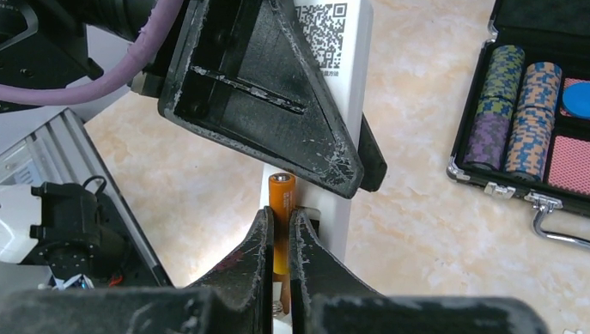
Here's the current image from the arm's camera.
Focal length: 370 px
By my estimate, the point at 555,70 is 44 centimetres from the camera.
The distance separating the point at 391,284 and the point at 555,70 is roughly 32 centimetres.
Going straight from the point at 441,48 to the point at 511,57 covers 11 centimetres.
Measured point to point, the point at 196,154 and the point at 560,209 are 47 centimetres apart.
Comparing the point at 196,154 with the point at 511,57, the nearer to the camera is the point at 511,57.
In camera coordinates, the point at 560,209 has a depth of 40 centimetres.
